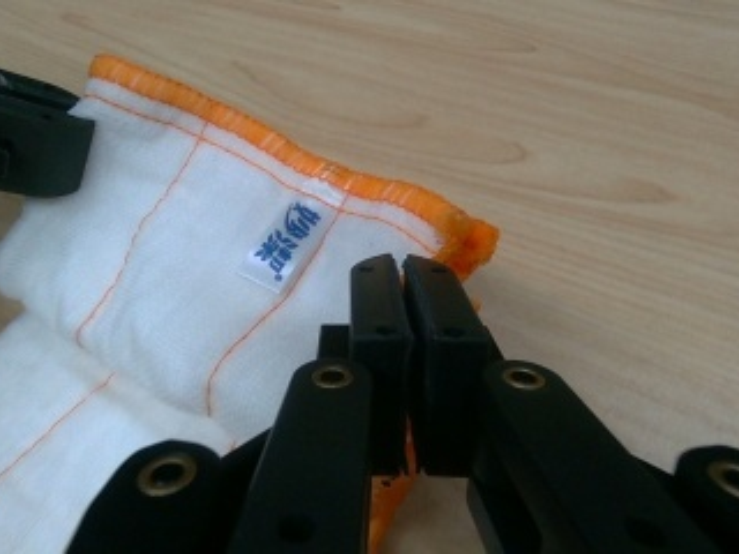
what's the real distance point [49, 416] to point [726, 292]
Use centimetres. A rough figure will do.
About 20 cm apart.
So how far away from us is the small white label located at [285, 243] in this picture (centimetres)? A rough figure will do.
It's about 11 cm away.
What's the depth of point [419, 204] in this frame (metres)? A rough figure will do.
Approximately 0.11 m.
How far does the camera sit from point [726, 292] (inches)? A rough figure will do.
About 6 in.
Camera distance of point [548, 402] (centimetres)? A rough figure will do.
Somewhere near 7 cm.
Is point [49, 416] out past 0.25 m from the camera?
no
